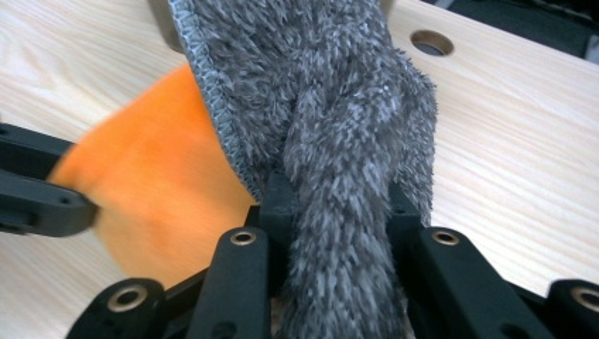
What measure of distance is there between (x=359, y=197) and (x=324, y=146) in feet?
0.06

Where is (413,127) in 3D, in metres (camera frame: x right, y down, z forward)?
(0.044, -0.016, 0.118)

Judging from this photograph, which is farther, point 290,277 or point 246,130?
point 246,130

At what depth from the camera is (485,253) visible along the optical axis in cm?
21.0

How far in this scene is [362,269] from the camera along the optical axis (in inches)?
2.67

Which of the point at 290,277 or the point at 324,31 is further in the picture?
the point at 324,31

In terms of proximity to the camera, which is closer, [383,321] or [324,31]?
[383,321]

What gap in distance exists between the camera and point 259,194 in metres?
0.10

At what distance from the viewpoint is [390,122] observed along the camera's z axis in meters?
0.09

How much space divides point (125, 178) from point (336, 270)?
0.09 m

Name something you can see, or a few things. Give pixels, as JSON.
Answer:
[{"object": "orange plush", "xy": [154, 191]}]

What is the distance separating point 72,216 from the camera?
4.42 inches

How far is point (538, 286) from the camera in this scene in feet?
0.66

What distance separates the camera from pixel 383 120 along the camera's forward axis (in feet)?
0.28

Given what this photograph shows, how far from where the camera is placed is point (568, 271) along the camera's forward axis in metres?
0.21

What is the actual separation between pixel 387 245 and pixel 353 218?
0.036 ft

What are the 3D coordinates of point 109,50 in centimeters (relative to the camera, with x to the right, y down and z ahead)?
(-17.8, -11.3, 28.7)
